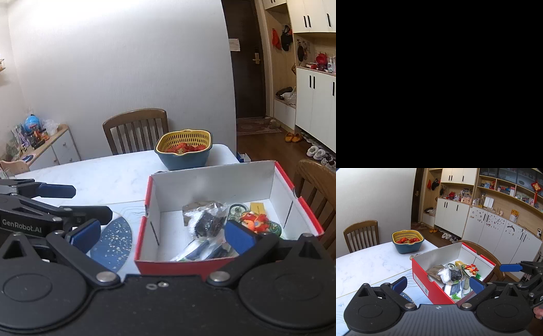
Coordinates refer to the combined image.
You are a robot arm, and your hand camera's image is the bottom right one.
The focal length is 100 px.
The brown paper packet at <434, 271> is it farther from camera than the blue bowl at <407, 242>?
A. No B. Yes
A
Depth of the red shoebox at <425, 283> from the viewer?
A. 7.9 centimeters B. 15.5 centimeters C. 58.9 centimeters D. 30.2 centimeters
D
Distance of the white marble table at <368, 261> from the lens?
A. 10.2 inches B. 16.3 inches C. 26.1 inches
B
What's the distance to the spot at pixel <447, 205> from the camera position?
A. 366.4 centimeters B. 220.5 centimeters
B
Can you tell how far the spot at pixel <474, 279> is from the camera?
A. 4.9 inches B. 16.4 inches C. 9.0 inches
A
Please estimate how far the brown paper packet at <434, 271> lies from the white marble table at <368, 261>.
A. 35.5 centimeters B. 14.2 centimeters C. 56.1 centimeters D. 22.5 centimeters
A
